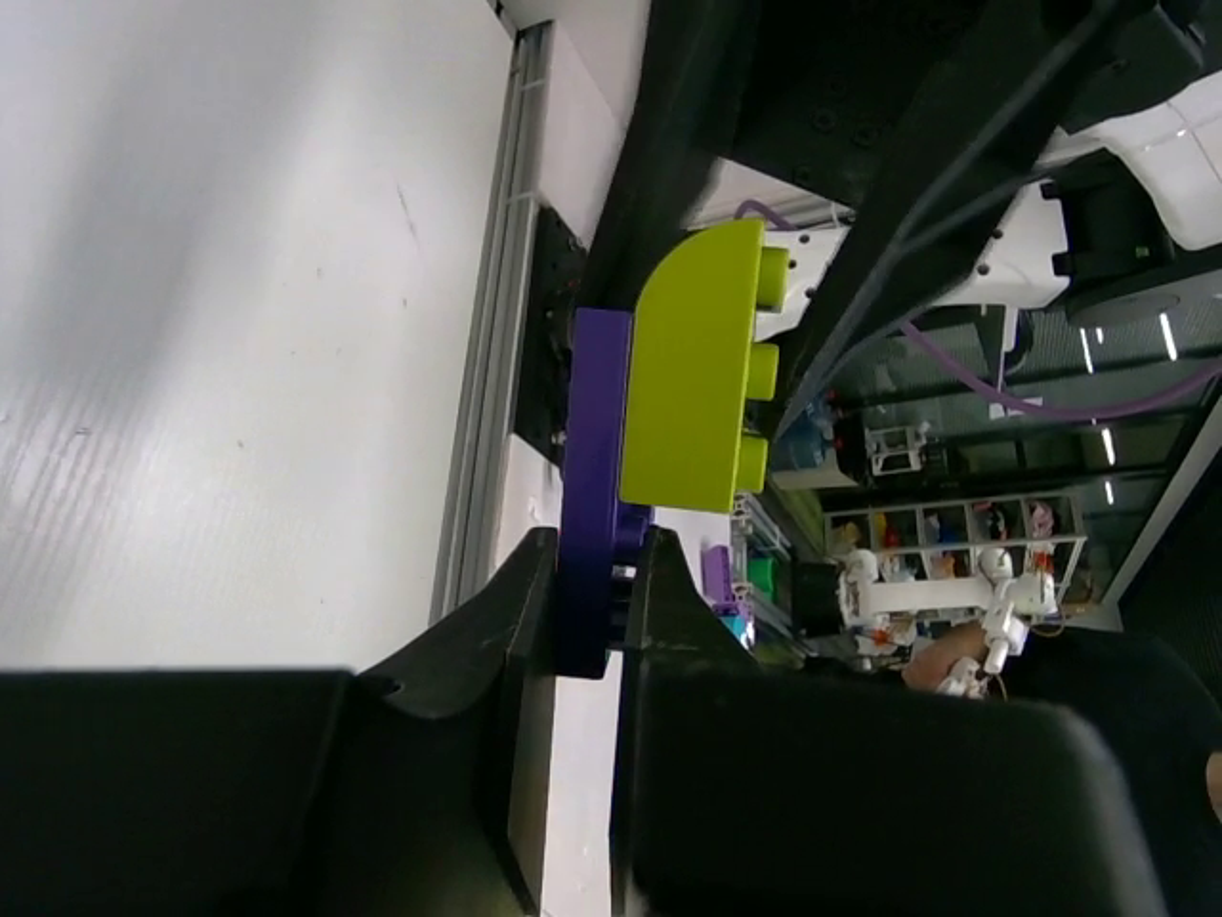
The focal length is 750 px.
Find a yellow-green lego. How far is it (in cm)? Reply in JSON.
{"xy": [697, 358], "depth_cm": 12.3}
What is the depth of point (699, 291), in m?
0.122
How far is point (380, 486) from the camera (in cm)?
38.3
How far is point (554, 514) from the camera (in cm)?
53.0
